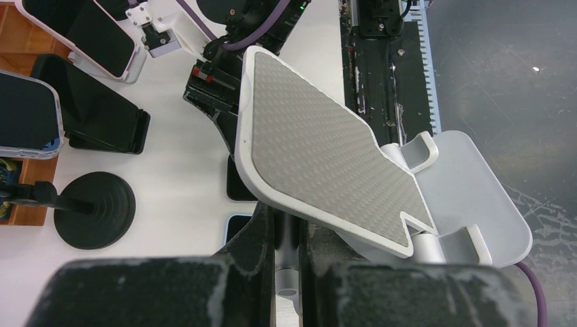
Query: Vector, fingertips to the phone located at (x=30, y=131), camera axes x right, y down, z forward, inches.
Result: (-8.0, -1.8, 3.0)
